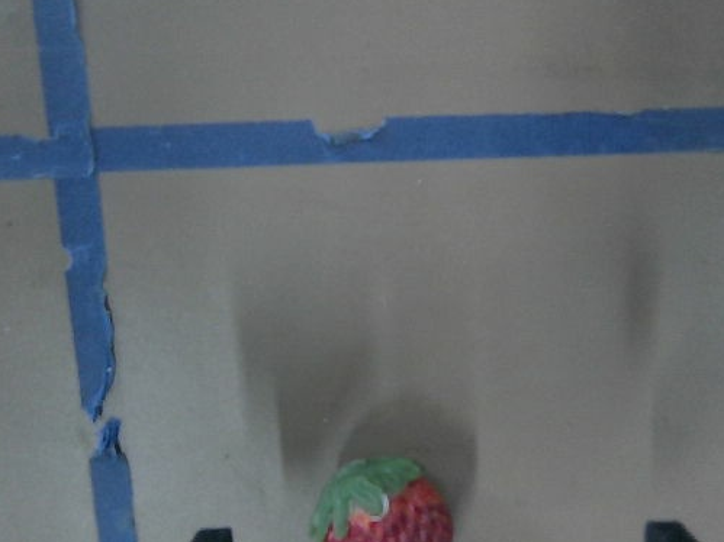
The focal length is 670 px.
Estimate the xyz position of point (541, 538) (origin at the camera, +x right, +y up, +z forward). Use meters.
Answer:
(0.047, -0.070, 0.172)

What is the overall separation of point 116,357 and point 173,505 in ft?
0.132

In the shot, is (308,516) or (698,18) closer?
(698,18)

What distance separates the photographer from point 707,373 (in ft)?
0.539

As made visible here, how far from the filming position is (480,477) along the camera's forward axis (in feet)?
0.553

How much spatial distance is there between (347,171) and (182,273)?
4.5cm

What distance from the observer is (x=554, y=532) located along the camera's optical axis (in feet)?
0.562

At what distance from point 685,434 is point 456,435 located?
0.059m

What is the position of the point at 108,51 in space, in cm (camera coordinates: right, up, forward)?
(-5.5, 4.8, 15.0)

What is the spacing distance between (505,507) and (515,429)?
2.2 cm

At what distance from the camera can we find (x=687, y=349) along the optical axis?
163mm

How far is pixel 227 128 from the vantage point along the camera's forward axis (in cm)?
15.3

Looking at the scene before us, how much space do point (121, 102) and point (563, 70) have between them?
9.9 centimetres

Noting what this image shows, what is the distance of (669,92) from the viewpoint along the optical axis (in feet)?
0.500

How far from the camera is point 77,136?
0.501 feet

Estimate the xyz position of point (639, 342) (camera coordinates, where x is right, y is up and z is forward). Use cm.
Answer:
(6.8, -1.8, 16.3)

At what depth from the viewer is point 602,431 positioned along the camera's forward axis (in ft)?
0.546

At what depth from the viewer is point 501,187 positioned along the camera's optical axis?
0.156 metres

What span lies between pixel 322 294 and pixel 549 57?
2.93 inches

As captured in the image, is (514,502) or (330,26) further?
(514,502)
